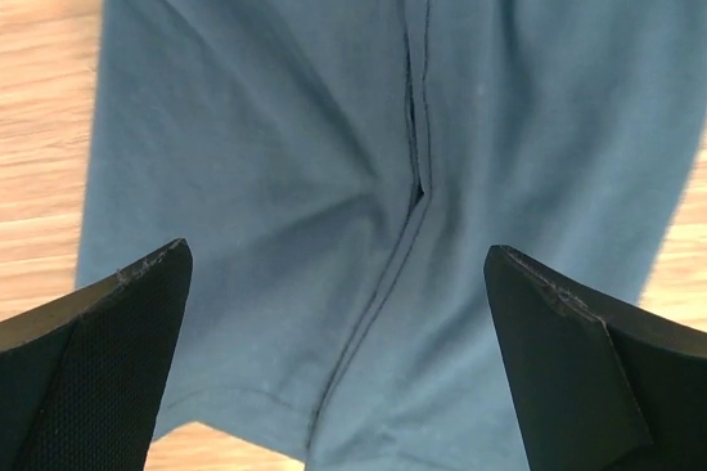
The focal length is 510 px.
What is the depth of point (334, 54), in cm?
16.8
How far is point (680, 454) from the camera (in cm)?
6.8
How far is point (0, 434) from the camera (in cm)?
6.7
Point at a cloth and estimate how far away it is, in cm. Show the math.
Location: (368, 83)
Edges: (88, 191), (680, 191)
Apparent size = 680 - 88 = 592 px
Actual size ≈ 21.6 cm
Distance from the camera = focal length · actual size / apparent size = 510 · 21.6 / 592 = 18.6 cm
